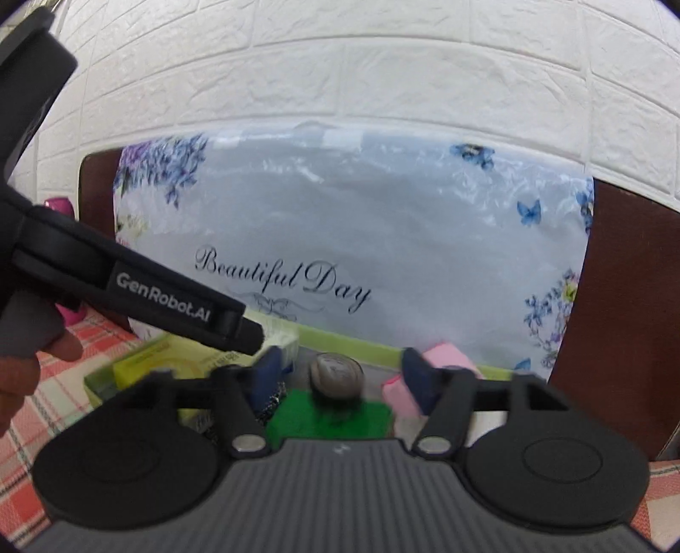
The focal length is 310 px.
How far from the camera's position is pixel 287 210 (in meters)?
0.237

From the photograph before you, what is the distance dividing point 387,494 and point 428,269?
0.181 metres

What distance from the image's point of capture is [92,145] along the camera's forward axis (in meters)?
0.353

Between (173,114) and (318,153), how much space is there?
0.203 m

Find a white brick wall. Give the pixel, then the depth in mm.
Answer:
(340, 64), 216 mm

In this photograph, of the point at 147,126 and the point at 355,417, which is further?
the point at 147,126

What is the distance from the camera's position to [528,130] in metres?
0.183

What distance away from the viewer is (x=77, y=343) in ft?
1.007

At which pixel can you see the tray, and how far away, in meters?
[353,340], 0.239 meters

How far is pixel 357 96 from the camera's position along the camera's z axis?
0.220m

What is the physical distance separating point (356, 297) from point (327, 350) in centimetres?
5.0

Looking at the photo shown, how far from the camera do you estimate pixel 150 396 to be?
7.3 centimetres

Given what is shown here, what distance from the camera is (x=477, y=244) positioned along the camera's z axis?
19.6 centimetres

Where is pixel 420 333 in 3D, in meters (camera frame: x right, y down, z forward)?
(0.059, 0.042, 0.225)

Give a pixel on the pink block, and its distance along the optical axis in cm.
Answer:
[442, 357], 20.1 cm

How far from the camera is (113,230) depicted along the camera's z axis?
33.0 cm

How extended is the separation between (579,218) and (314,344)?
22.3 cm

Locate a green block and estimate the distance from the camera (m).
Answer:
(332, 419), 0.156 m

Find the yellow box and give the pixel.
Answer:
(170, 362)

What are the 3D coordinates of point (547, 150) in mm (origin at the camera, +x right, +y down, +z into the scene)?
(151, -91, 182)

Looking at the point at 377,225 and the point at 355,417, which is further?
the point at 377,225

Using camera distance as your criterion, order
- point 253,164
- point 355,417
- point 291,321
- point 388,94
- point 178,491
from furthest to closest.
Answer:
point 291,321 → point 253,164 → point 388,94 → point 355,417 → point 178,491
